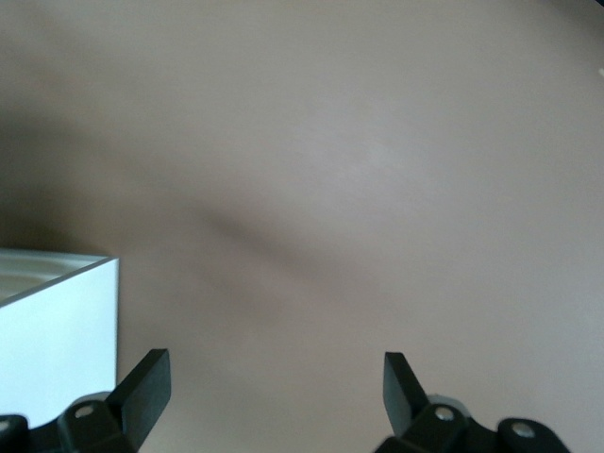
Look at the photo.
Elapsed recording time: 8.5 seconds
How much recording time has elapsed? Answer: 8.5 seconds
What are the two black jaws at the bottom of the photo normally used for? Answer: They are used for gripping and holding objects.
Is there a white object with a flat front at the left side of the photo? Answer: Yes, there is
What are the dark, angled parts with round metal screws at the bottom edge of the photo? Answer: Gripper fingers
What is the distance between the camera and the spot at (534, 305)? I need it in cm. Answer: 48.9 cm
In this image, which is closer: the spot at (57, 330) or the spot at (247, 428)? Answer: the spot at (57, 330)
